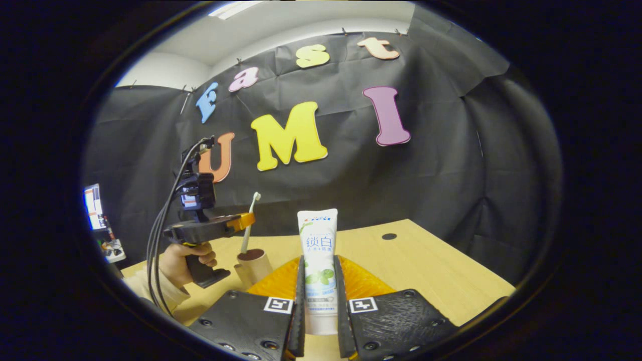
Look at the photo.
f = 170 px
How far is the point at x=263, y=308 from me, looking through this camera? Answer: 0.056 m.
